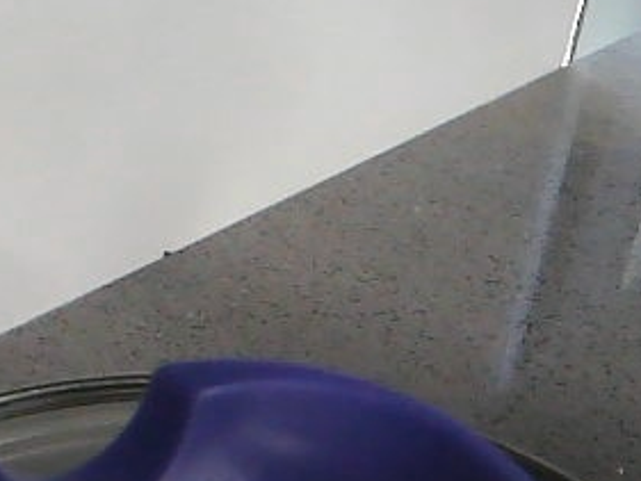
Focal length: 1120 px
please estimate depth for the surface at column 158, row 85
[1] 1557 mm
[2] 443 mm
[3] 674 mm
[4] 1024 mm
[2] 443 mm

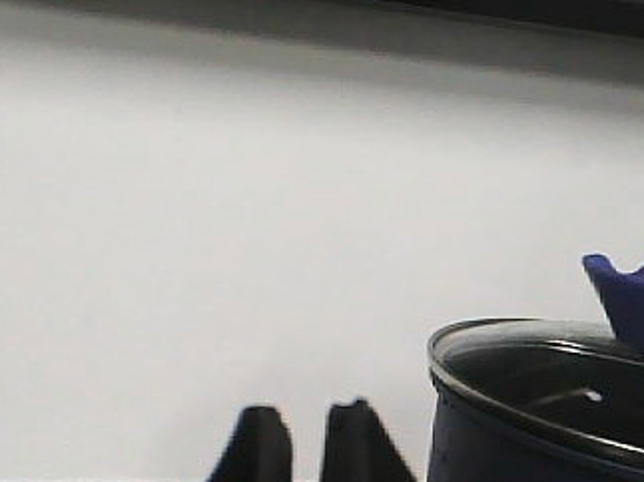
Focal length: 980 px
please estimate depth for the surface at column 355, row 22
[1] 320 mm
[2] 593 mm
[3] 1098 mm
[2] 593 mm

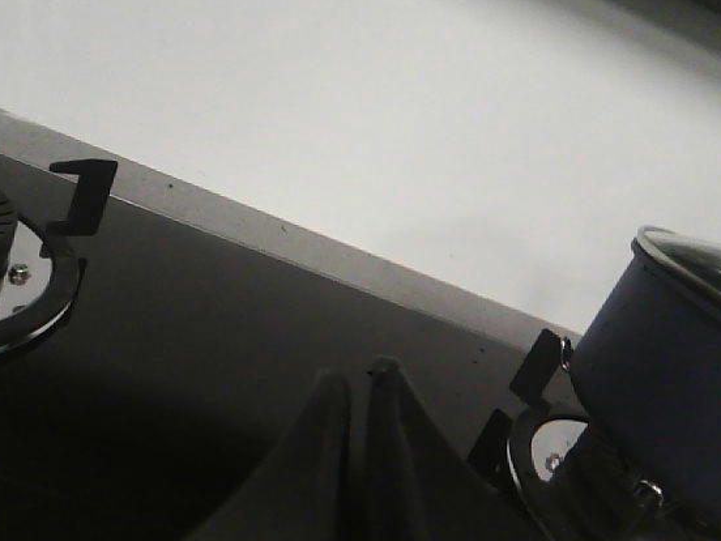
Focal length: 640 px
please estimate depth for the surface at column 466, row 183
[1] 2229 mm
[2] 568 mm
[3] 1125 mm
[2] 568 mm

